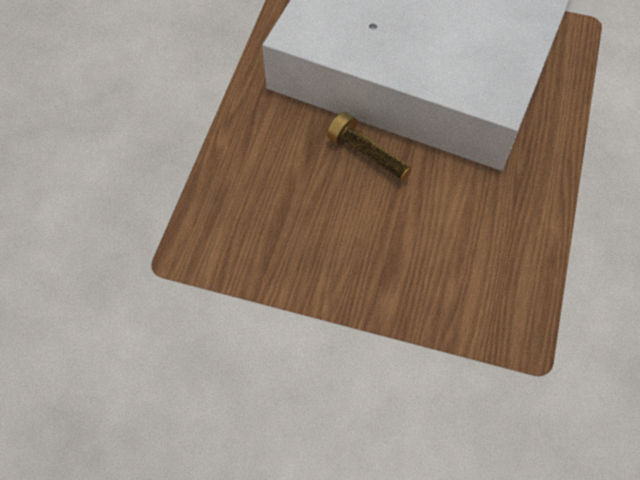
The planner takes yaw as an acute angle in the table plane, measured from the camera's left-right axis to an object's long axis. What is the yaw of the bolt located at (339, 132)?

~42 degrees

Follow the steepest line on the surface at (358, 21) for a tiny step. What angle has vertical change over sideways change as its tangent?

~0 degrees

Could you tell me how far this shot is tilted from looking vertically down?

~28 degrees

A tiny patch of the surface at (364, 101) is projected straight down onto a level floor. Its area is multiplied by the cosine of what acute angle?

~90 degrees

